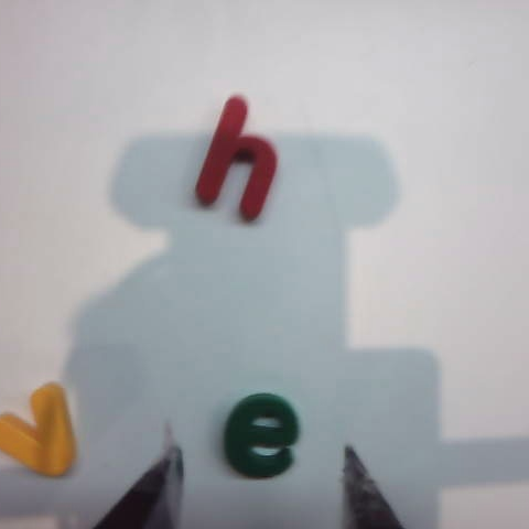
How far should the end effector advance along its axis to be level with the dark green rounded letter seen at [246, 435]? Something like 0.037 metres.
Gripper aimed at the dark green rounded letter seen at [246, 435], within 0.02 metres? nope
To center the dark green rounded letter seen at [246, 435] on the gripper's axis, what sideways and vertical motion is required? The gripper should go 0.010 metres left and 0.039 metres down.
